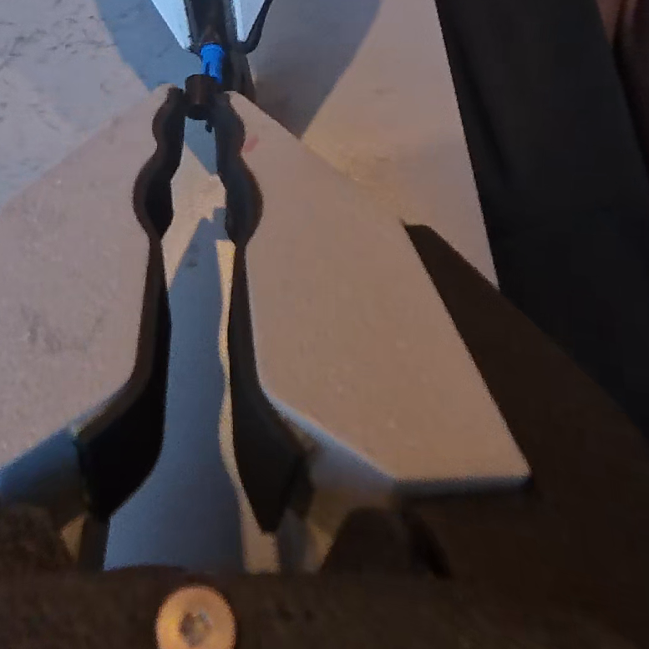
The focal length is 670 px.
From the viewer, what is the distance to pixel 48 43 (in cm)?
19.3

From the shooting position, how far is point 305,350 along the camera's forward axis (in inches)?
3.16

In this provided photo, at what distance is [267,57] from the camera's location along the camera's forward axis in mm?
194

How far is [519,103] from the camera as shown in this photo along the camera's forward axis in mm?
292

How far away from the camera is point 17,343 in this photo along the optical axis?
0.07 m

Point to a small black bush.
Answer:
[195,87]

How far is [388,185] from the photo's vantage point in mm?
185
